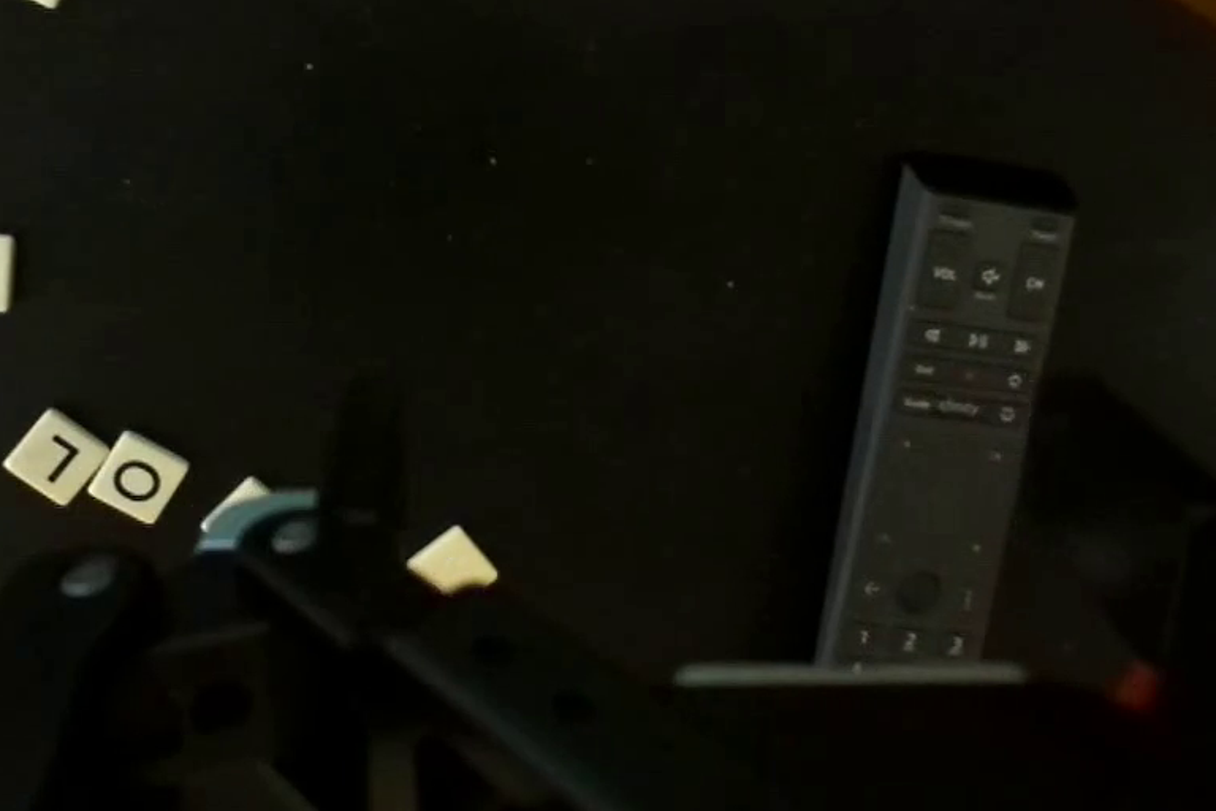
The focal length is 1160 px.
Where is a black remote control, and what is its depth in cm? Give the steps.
Pixel: (985, 216)
Opposite edges: (861, 405), (1026, 435)
Span in pixels = sqrt((1026 - 861)**2 + (435 - 405)**2) = 168 px
True span ~ 4.8 cm
Depth = focal length * true span / span in pixels = 1160 * 4.8 / 168 = 33.1 cm
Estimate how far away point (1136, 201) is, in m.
0.325
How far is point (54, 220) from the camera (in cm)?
28.6
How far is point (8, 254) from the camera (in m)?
0.284
